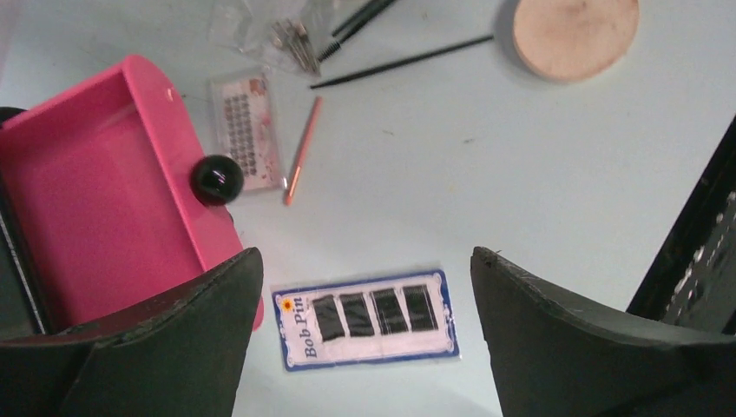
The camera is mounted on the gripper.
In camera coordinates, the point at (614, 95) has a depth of 29.1cm.
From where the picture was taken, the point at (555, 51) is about 28.8cm away.
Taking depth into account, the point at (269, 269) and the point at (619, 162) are 32.0cm apart.
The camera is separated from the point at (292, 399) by 36.6cm.
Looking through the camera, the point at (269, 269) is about 36.7cm away.
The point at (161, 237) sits 24.2cm from the camera.
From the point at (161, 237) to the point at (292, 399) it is 21.7cm.
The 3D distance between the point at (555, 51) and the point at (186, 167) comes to 27.9cm.
